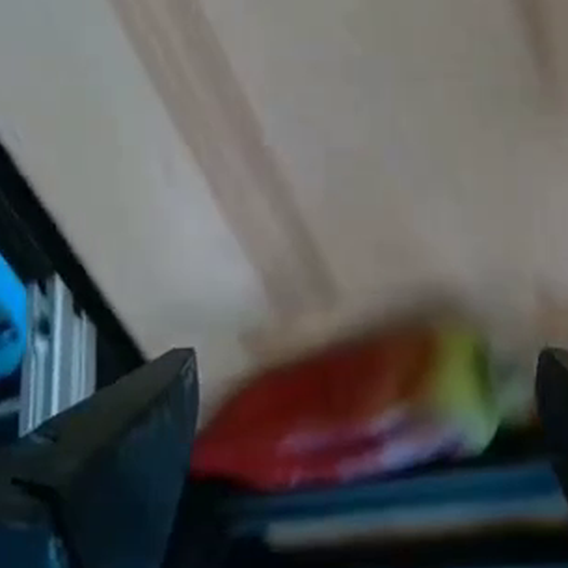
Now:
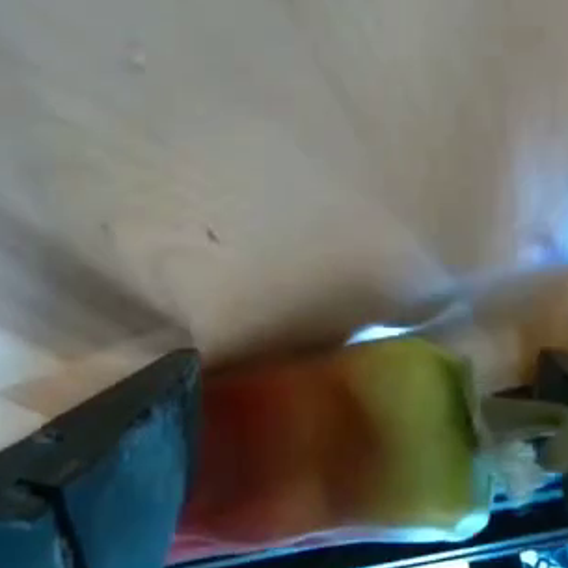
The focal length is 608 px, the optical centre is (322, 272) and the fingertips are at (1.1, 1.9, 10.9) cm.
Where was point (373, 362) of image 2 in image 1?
[442, 337]
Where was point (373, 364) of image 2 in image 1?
[442, 338]
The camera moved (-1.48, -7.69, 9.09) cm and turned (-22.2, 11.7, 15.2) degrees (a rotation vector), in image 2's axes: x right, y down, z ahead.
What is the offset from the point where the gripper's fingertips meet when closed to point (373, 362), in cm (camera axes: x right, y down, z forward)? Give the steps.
Match in image 1: (442, 337)
Lens distortion: small
Without the rotation = (442, 337) rotated by (22.2, -11.7, -15.2) degrees = (300, 81)
Shift in y = 81 - 362 = -281 px
Pixels from centre = 81 - 272 = -191 px
Depth = (focal length × move down - pixels from centre × move ahead) / shift = (608 × (-7.69) - (-191) × 9.09) / (-281) = (-4675.52 - (-1736.19)) / (-281) = -2939.33 / (-281) = 10.5 cm
Right of the camera = (x - centre x) × depth / focal length = (373 - 322) × 10.5 / 608 = 0.9 cm
Down from the camera = (y - centre y) × depth / focal length = (362 - 272) × 10.5 / 608 = 1.6 cm
Offset = (right, down, depth) - fingertips = (0.9, 1.6, 10.5) - (1.1, 1.9, 10.9) = (-0.2, -0.3, -0.4) cm
Between the fingers? yes
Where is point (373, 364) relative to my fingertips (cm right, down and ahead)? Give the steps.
Match in image 1: (442, 338)
Lens distortion: small
Without the rotation = (442, 338) rotated by (22.2, -11.7, -15.2) degrees = (300, 82)
Shift in y = 82 - 364 = -282 px
Pixels from centre = 82 - 272 = -190 px
Depth = (focal length × move down - pixels from centre × move ahead) / shift = (608 × (-7.69) - (-190) × 9.09) / (-282) = (-4675.52 - (-1727.1)) / (-282) = -2948.42 / (-282) = 10.5 cm
Right of the camera = (x - centre x) × depth / focal length = (373 - 322) × 10.5 / 608 = 0.9 cm
Down from the camera = (y - centre y) × depth / focal length = (364 - 272) × 10.5 / 608 = 1.6 cm
Offset = (right, down, depth) - fingertips = (0.9, 1.6, 10.5) - (1.1, 1.9, 10.9) = (-0.2, -0.3, -0.4) cm
Between the fingers? yes
